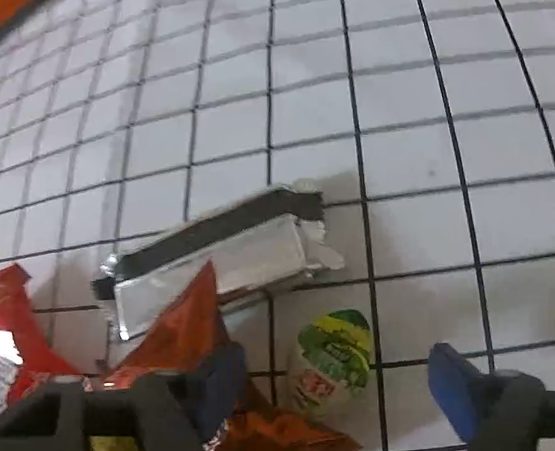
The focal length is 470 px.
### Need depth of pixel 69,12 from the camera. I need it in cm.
38.7 cm

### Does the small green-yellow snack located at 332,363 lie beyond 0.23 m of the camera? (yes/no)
No

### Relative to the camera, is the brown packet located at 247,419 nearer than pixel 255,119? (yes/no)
Yes

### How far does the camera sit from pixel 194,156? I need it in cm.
26.3 cm

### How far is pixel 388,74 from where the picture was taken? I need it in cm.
24.0 cm

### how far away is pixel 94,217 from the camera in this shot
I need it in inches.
10.8 in

